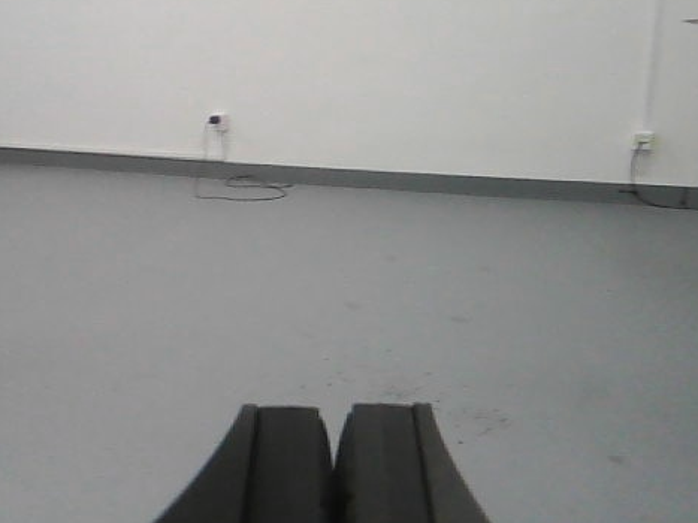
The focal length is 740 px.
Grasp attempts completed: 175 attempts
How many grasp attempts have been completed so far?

175 grasp attempts have been completed.

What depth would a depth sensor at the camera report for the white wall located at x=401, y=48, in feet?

11.0 feet

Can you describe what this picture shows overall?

A mostly empty room with a smooth grey floor and a plain white wall at the back. Dark cables run from two fittings low on the wall onto the floor. The dark fingers of a gripper show at the bottom edge.

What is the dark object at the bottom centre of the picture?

A gripper's two fingers

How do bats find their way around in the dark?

Most bats use echolocation, making high-pitched calls and listening for the echoes.

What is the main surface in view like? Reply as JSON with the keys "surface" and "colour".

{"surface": "floor", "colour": "grey"}

